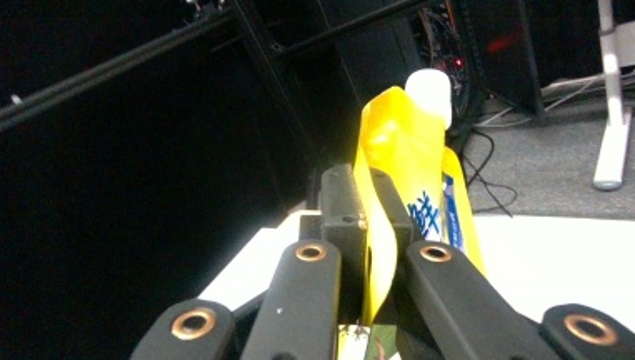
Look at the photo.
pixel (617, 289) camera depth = 0.287 m
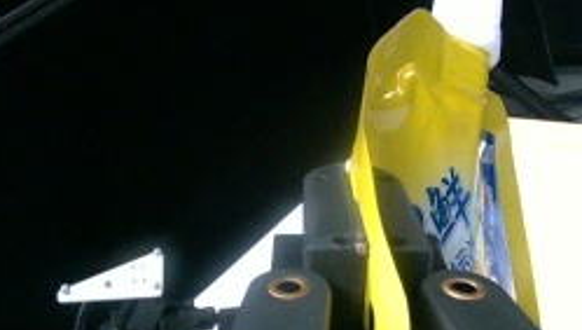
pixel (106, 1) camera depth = 1.055 m
